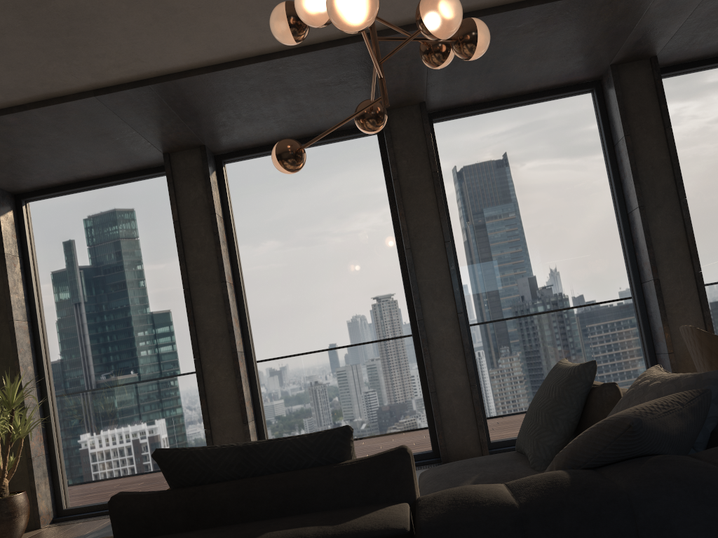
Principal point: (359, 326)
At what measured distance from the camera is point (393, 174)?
5180mm

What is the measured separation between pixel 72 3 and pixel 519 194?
3637 millimetres

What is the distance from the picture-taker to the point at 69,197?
18.7 feet

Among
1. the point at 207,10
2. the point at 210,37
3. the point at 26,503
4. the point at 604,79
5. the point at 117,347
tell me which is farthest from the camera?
the point at 117,347

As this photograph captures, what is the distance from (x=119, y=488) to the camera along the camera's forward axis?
18.1 ft

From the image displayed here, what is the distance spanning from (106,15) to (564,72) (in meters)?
3.52

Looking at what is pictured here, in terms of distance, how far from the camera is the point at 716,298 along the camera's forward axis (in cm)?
520

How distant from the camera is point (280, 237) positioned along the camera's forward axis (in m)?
5.53

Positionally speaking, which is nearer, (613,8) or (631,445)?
(631,445)

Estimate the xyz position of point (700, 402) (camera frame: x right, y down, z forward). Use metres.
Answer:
(0.91, 0.20, 1.65)

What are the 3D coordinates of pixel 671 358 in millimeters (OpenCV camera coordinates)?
(2482, 259, 4919)

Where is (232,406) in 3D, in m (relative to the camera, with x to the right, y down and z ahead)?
(-1.07, 0.68, 5.22)

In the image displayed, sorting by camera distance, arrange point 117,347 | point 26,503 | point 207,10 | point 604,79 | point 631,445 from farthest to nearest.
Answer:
point 117,347
point 604,79
point 26,503
point 207,10
point 631,445

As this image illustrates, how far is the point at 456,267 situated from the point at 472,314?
0.43m

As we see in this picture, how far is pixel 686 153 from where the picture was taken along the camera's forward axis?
17.3 ft

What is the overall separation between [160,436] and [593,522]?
489 cm

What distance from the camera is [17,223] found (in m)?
5.69

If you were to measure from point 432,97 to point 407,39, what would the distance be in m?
2.59

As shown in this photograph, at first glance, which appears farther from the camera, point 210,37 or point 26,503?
point 26,503

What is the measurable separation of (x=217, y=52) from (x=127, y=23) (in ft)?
2.01

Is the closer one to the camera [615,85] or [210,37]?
[210,37]

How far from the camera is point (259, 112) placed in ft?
16.0

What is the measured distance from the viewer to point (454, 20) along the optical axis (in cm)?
246
